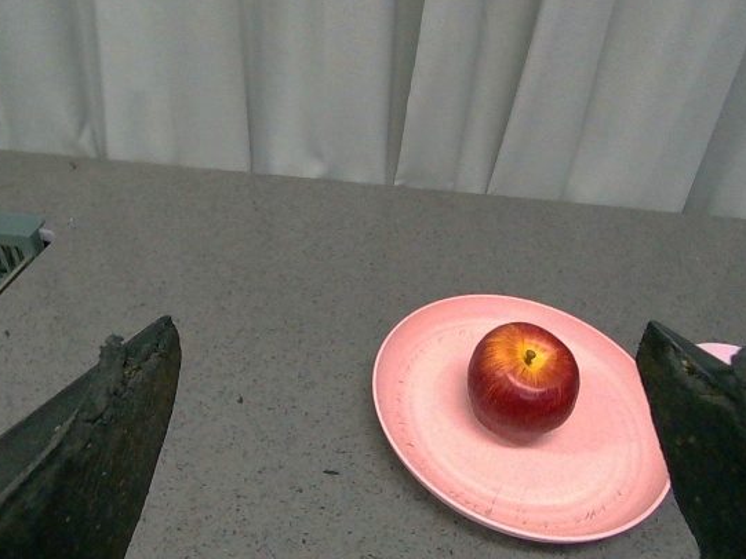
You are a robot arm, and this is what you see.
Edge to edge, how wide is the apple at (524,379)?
Something like 7.8 cm.
